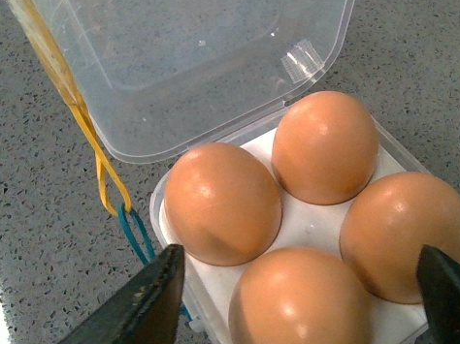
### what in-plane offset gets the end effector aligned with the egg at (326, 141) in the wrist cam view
right: 14 mm; up: 10 mm

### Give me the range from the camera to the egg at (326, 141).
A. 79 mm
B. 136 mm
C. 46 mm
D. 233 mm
B

